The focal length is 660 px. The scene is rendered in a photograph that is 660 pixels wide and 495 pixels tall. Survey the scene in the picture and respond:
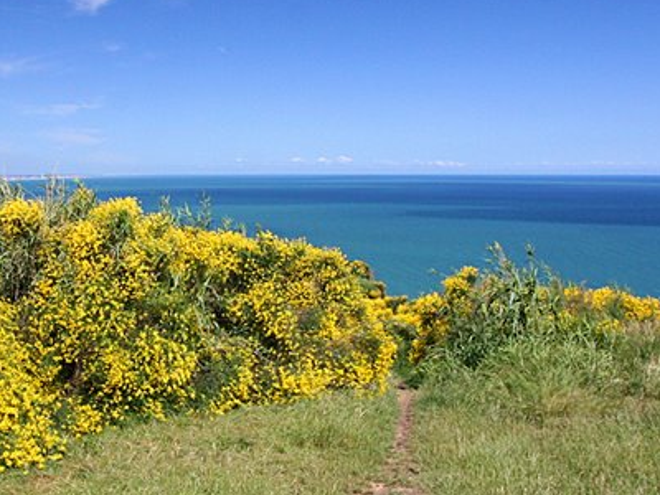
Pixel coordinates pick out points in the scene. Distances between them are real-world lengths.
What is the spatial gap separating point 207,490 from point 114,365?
139 inches

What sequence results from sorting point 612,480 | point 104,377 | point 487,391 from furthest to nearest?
point 487,391 → point 104,377 → point 612,480

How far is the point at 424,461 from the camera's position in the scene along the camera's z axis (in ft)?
30.6

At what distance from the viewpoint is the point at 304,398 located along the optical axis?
1206cm

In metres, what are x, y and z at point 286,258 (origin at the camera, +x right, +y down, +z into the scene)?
(-0.97, 0.18, 13.02)

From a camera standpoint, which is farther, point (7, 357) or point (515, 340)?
point (515, 340)

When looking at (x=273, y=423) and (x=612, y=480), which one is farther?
(x=273, y=423)

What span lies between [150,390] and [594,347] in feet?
26.3

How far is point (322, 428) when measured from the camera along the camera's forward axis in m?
9.82

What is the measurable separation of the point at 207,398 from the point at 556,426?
17.1 ft

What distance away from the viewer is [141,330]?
10420 mm

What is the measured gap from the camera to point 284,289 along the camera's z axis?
42.5ft

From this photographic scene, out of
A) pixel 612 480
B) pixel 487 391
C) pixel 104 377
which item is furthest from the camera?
pixel 487 391

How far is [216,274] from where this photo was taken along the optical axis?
40.4 ft

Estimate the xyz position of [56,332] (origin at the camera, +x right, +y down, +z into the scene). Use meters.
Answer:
(-4.39, 1.35, 10.08)

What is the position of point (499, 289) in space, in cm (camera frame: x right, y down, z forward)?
(329, 80, 1452)

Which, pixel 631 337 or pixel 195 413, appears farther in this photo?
pixel 631 337

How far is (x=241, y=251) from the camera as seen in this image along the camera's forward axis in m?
12.7

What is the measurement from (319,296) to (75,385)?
203 inches

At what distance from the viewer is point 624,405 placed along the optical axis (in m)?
10.9

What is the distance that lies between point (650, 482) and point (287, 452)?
4.02 m

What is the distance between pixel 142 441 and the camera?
9101 mm

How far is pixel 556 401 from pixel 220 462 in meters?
5.38
